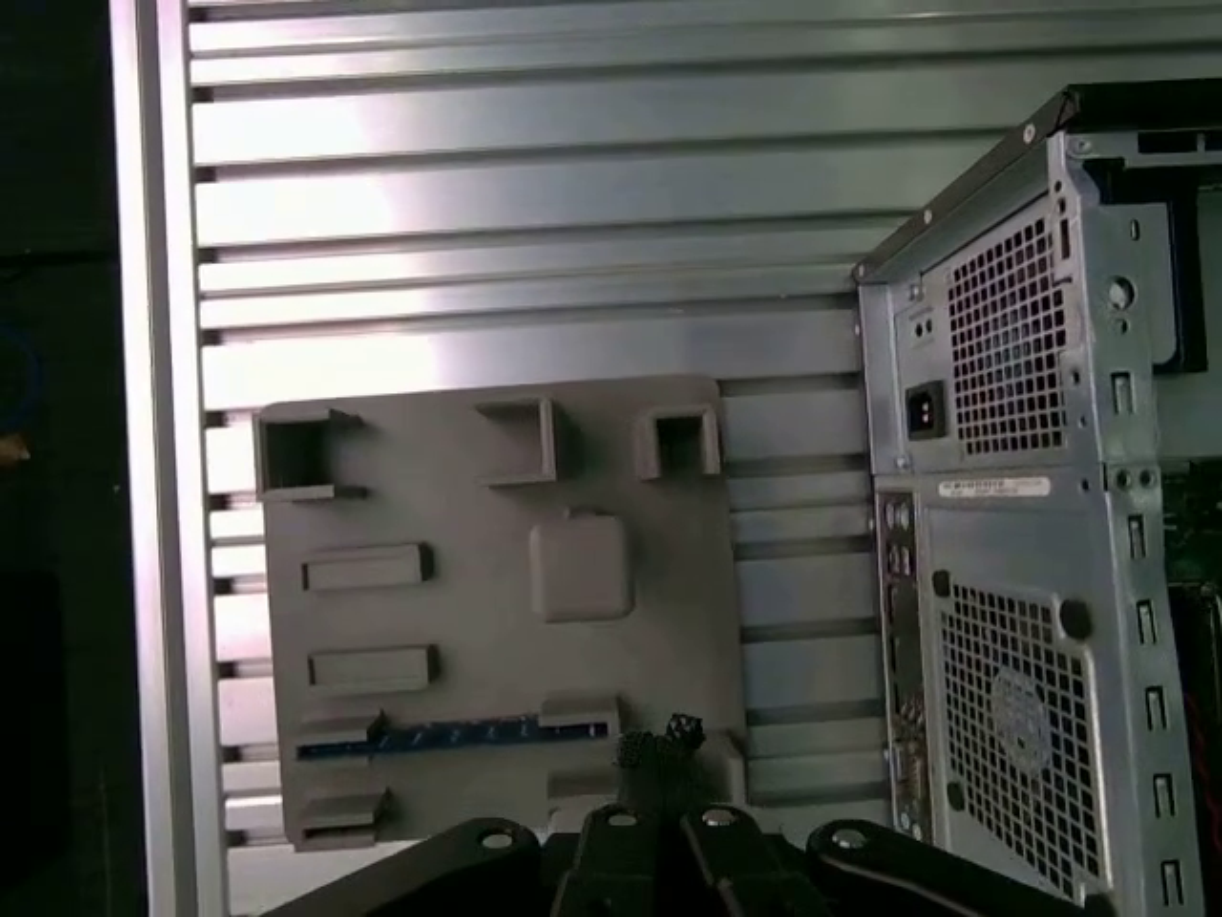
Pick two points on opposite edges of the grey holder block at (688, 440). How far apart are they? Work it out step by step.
True size: about 3.5 cm
Opposite edges: (636, 445), (718, 438)
Size in pixels = sqrt((718 - 636)^2 + (445 - 438)^2) = 82 px
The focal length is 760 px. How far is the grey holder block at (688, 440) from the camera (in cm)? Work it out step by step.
Distance from the camera = focal length * true size / size in pixels = 760 * 3.5 / 82 = 32.4 cm
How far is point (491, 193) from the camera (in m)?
0.363
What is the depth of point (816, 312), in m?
0.365
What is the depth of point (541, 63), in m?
0.365
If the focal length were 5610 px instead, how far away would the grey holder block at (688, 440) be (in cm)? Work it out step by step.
Distance from the camera = focal length * true size / size in pixels = 5610 * 3.5 / 82 = 239.5 cm
